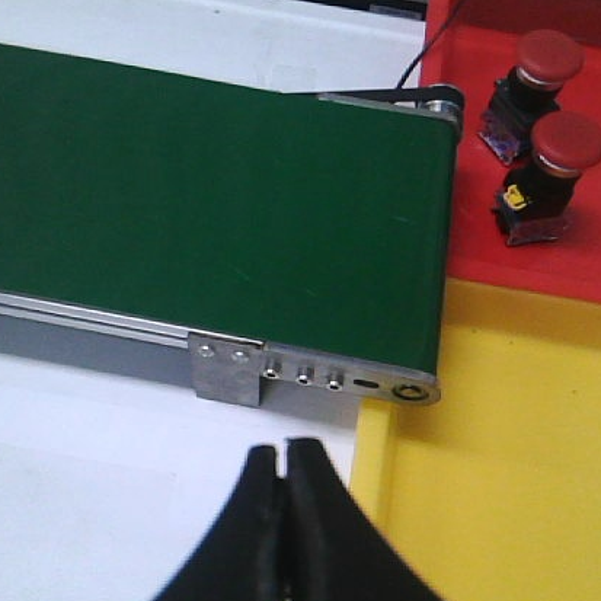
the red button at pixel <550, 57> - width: 3.5cm
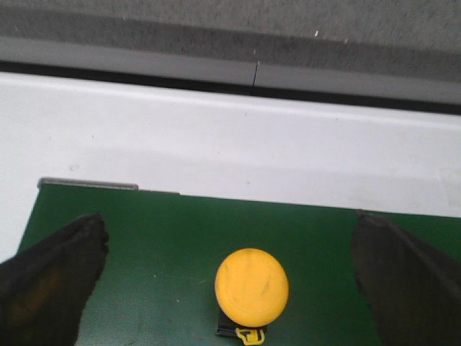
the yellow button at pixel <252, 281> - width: 4.2cm
